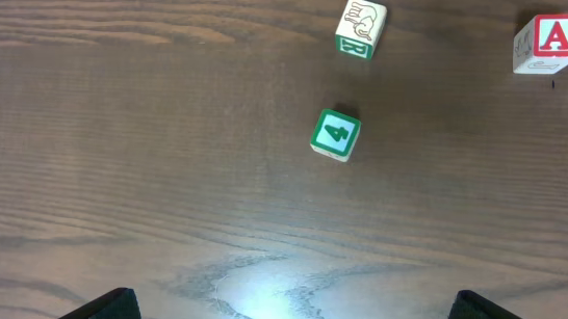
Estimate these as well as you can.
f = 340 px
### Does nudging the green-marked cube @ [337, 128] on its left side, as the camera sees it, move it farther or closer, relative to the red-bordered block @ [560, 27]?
Closer

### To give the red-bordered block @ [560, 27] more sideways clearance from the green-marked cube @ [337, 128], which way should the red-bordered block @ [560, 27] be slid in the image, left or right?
Right

